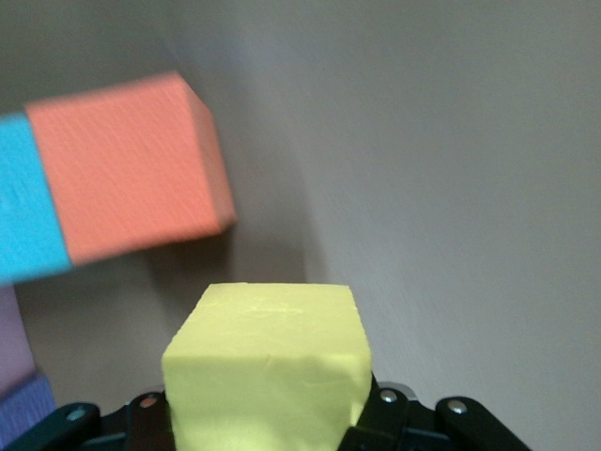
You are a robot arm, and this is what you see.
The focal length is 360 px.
Depth to the spot at pixel (471, 272), please.
Roughly 21.7 centimetres.

distance from camera to the spot at pixel (571, 297)?
Roughly 22.2 centimetres.

Judge whether the spot at pixel (494, 80) lies more than 30 centimetres away from the camera.
No.

How far away from the viewer does the spot at pixel (488, 323) sit?
Roughly 22.0 centimetres.

distance camera the spot at pixel (325, 327)
Roughly 12.4 centimetres.

Camera distance of the spot at pixel (5, 161)?
Roughly 13.6 centimetres.

Work out how far the spot at pixel (53, 286) is from the camera's viewpoint.
Roughly 20.1 centimetres.

